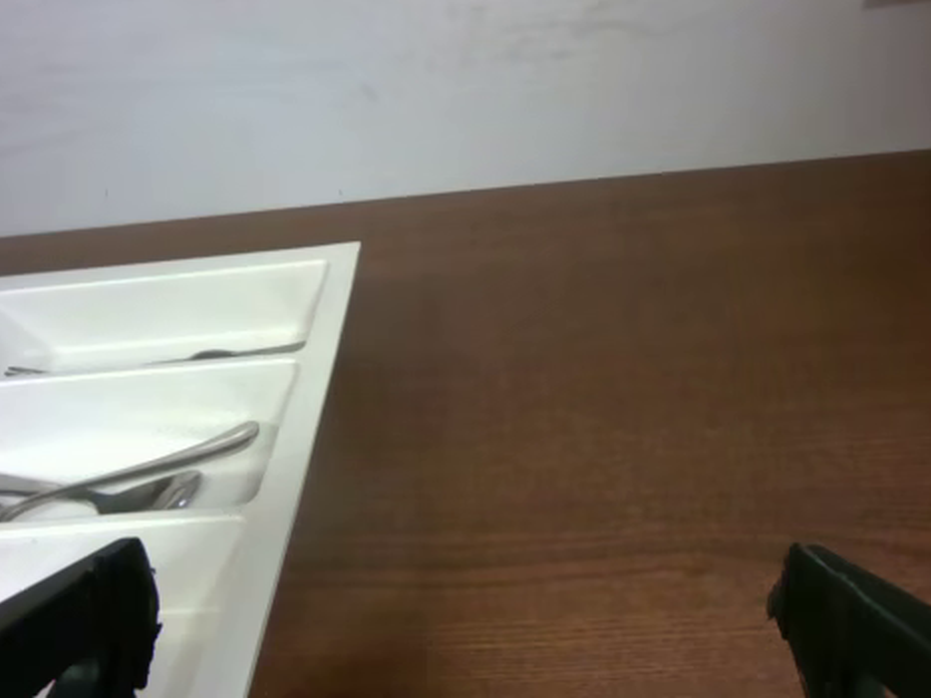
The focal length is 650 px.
1. sideways offset the white tray at (64,425) vs gripper
I need it in cm.
22.4 left
2. How far in the gripper's pointing direction does the white tray at (64,425) lie beyond the fingertips? I need it in cm. Just the number.
23.1
